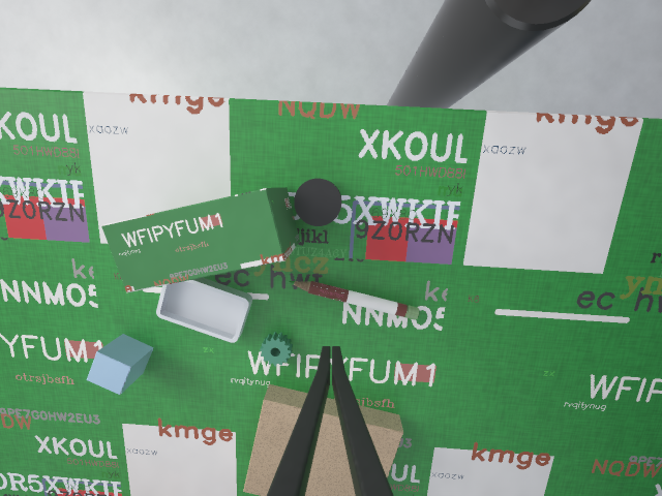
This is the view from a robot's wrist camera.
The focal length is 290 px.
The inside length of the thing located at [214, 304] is 7.3 cm.
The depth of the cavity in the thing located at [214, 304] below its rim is 0.8 cm.
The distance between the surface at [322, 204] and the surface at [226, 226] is 7.4 cm.
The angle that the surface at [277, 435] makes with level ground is 0 deg.
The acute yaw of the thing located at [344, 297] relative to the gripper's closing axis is 14 deg.
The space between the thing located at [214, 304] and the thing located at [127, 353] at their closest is 4.2 cm.
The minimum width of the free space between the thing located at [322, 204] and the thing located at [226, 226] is 0.8 cm.
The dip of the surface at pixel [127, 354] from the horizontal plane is 90 deg.
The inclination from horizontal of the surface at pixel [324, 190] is 0 deg.
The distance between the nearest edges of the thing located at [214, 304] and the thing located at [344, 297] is 4.1 cm.
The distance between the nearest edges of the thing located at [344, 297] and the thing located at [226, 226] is 3.4 cm.
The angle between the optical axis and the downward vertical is 12 deg.
